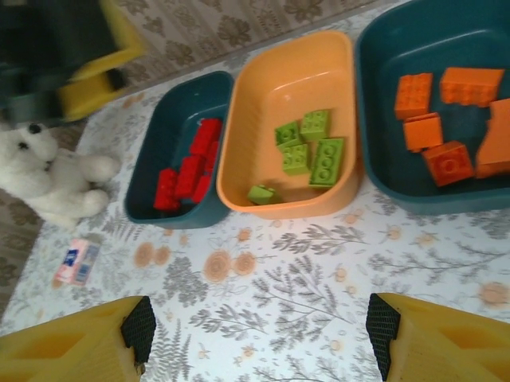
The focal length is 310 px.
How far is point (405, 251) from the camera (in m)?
0.30
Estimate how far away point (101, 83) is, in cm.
26.0
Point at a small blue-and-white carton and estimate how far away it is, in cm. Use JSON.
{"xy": [76, 263], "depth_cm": 51.4}
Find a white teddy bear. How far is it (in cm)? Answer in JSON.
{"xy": [47, 175], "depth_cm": 50.8}
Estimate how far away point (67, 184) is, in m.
0.54
